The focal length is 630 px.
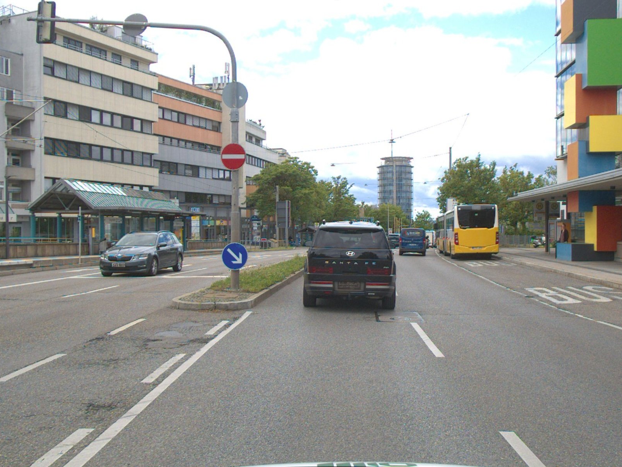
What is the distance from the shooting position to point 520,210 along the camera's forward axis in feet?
209

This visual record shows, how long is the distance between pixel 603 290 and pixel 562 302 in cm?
275

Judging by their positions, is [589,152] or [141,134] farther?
[141,134]

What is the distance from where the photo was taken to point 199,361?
759cm

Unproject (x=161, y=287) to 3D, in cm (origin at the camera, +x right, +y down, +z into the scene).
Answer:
(-402, 138, 1714)

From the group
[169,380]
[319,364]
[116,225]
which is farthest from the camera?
[116,225]

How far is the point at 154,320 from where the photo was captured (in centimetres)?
1090

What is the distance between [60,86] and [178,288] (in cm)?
5595

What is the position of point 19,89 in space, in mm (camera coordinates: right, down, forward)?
(-29209, -13730, 63979)

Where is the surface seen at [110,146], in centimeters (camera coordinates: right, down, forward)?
(-2269, -932, 7179)

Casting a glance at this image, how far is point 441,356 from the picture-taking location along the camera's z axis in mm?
7883

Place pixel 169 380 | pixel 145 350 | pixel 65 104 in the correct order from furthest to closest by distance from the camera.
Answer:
1. pixel 65 104
2. pixel 145 350
3. pixel 169 380

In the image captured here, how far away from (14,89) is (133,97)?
1460 centimetres

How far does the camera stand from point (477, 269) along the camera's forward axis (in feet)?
88.8

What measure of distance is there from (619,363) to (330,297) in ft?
17.5

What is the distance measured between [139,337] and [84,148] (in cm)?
6565

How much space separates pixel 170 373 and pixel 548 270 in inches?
824

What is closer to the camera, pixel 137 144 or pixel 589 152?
pixel 589 152

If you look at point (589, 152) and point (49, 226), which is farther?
point (49, 226)

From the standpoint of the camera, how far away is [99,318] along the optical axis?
37.1 ft

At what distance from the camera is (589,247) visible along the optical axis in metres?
29.2

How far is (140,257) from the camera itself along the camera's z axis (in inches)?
819

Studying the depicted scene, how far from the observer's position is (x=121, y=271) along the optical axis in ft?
67.6
